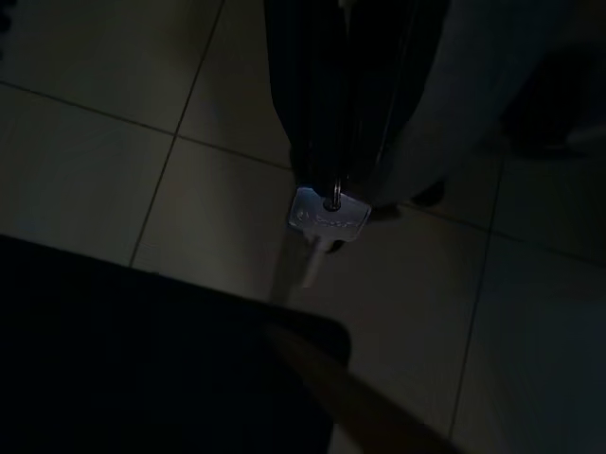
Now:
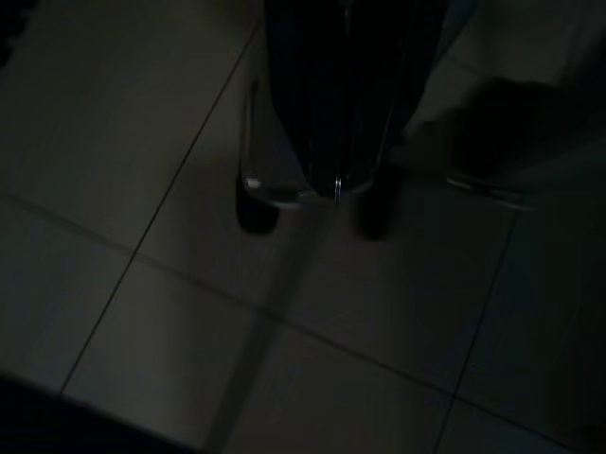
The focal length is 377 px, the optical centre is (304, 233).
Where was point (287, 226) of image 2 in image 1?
hidden
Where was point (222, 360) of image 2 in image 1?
[271, 215]
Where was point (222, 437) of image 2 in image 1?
[281, 287]
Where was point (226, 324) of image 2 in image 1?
[271, 182]
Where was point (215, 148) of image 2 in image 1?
[237, 23]
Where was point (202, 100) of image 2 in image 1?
out of view
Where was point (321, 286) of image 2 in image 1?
hidden
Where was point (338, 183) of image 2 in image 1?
on the gripper
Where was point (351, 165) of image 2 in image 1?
on the gripper
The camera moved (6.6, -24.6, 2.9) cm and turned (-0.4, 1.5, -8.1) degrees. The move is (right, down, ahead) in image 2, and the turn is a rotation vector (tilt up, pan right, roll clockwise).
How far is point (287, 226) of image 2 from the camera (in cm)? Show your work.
Same point in image 1: hidden, so can't triangulate
Depth ≈ 62.9 cm
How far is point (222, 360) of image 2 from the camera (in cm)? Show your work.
Same point in image 1: (271, 215)
Lens distortion: small
Without the rotation = (271, 215) rotated by (0.4, -1.5, 8.1) degrees = (264, 207)
Shift in y = 207 − 360 = -153 px
Pixels from centre = 207 − 233 = -26 px
Depth = (focal length × move down − pixels from centre × move ahead) / shift = (377 × (-24.6) − (-26) × 2.9) / (-153) = (-9274.2 − (-75.4)) / (-153) = -9198.8 / (-153) = 60.1 cm
